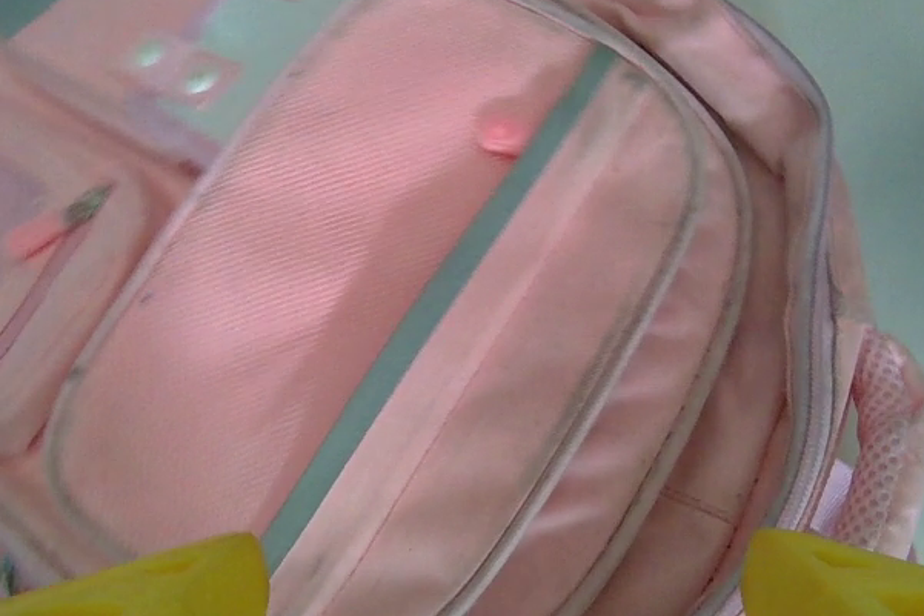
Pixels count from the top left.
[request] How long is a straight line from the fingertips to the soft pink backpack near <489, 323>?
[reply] 93 millimetres
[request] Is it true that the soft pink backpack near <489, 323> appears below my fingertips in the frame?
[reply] no
